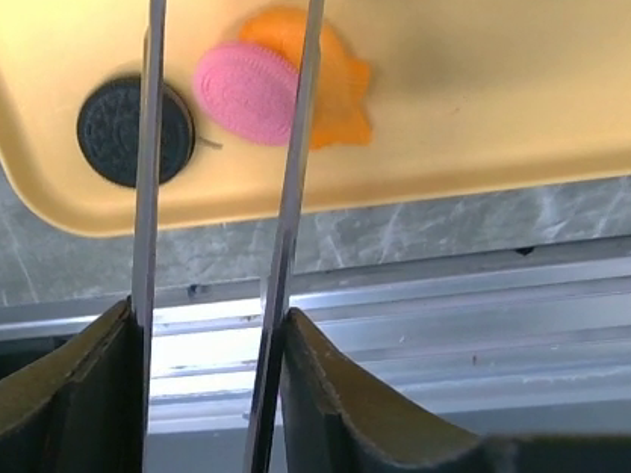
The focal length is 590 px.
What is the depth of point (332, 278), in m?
0.279
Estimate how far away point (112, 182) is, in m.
0.242
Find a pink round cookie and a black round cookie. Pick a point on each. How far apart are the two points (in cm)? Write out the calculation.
Pink round cookie: at (244, 85), depth ≈ 20.8 cm
Black round cookie: at (109, 111), depth ≈ 22.6 cm
Gap in the image plane ≈ 5.1 cm
Depth gap = 22.6 − 20.8 = 1.8 cm
Distance = √(gap in the image plane² + depth gap²) = √(5.1² + 1.8²) = 5.4 cm
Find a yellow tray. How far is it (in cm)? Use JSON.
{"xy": [533, 23], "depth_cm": 20.6}
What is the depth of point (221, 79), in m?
0.210
